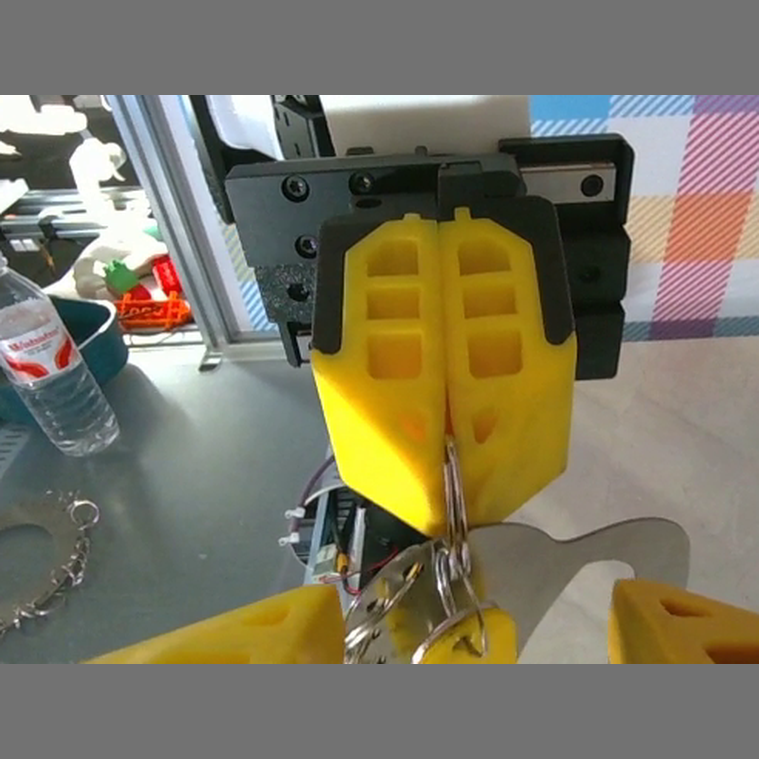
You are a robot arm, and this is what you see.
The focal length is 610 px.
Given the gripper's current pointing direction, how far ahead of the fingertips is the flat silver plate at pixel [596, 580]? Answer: 12.4 inches
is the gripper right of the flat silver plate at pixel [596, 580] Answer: no
